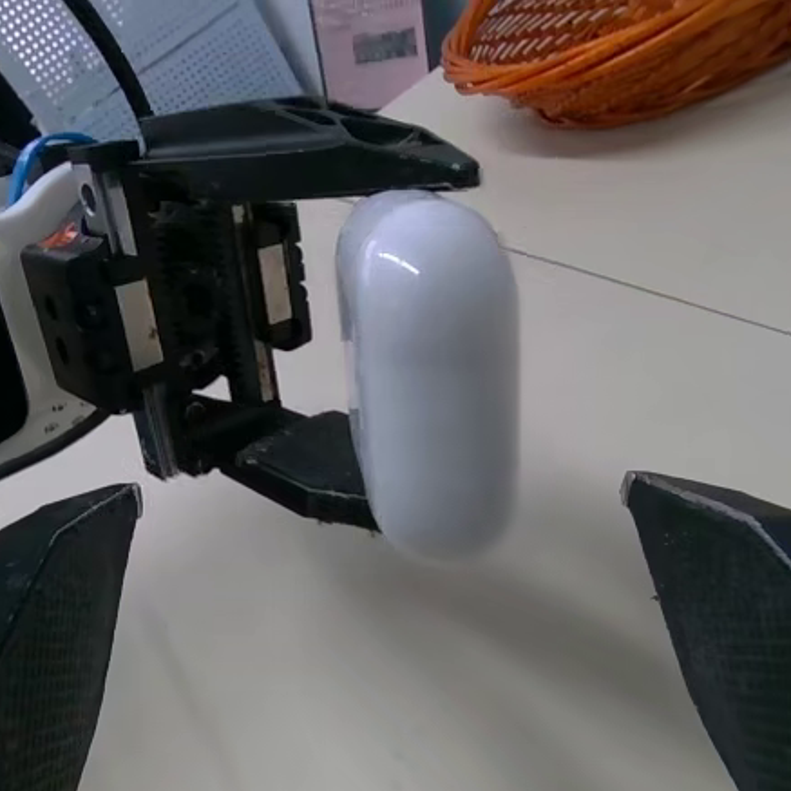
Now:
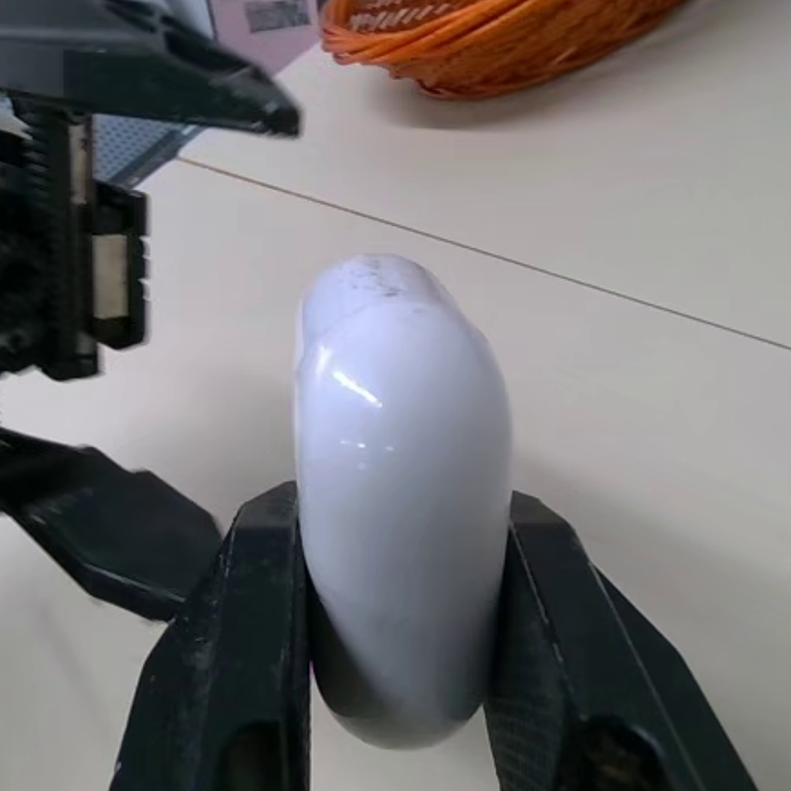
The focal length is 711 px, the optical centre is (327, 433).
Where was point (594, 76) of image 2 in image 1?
[728, 105]
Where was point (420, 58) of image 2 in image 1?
[547, 89]
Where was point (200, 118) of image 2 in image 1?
moved
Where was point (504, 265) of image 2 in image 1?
[635, 293]
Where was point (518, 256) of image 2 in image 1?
[651, 285]
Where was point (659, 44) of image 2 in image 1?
out of view
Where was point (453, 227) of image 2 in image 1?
[579, 255]
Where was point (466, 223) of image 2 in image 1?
[593, 251]
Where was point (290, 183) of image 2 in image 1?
hidden
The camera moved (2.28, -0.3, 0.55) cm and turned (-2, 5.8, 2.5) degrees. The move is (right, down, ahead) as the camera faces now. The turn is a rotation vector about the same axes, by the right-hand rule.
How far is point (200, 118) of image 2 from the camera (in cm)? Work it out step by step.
Same point in image 1: it moved, so can't triangulate
Estimated depth ≈ 10.4 cm
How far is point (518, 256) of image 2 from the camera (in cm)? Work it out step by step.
Same point in image 1: (651, 285)
Lens distortion: small
Corrected for the turn = (651, 285) rotated by (2, -5.8, -2.5) degrees = (563, 253)
Shift in x = 563 - 518 = 45 px
Pixels from centre = 563 - 327 = 236 px
Depth = (focal length · move right - pixels from centre · move ahead) / shift = (711 · 2.28 - 236 · 0.55) / 45 = (1621.08 - 129.8) / 45 = 1491.28 / 45 = 33.1 cm
